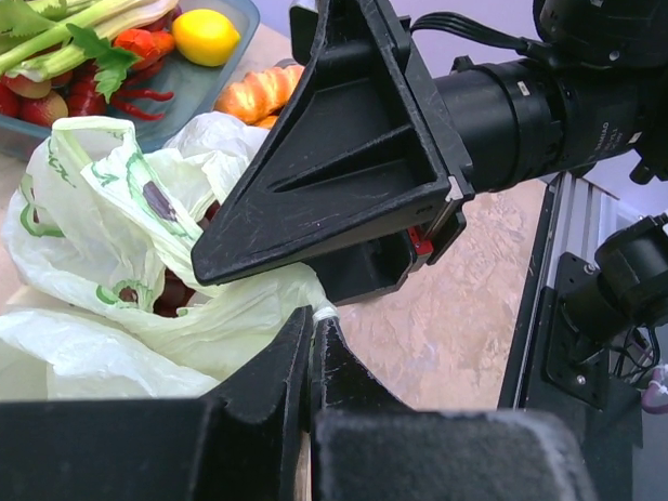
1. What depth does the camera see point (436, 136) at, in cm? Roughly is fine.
13 cm
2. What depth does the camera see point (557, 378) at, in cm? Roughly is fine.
42 cm
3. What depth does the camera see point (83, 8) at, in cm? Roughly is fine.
40 cm
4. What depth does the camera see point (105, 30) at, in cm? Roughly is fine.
42 cm
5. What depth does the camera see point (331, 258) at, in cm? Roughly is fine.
22 cm
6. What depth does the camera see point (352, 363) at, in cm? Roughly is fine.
10 cm
